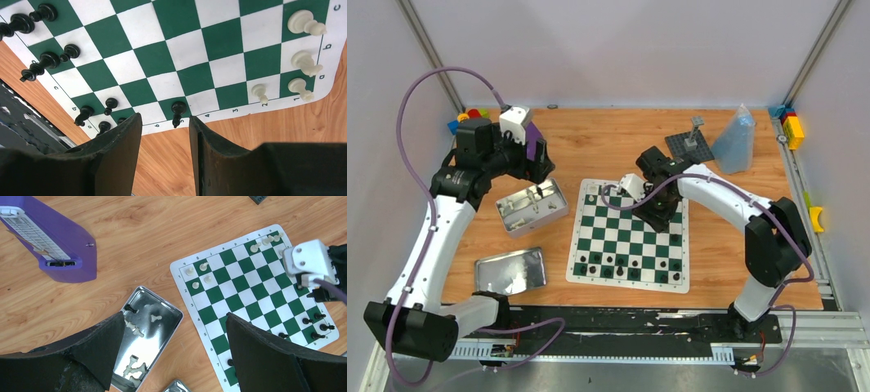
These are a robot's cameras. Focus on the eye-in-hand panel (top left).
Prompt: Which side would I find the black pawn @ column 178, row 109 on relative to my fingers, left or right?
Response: From what I can see, right.

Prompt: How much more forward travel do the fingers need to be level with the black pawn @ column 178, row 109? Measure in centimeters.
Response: 4.9 centimeters.

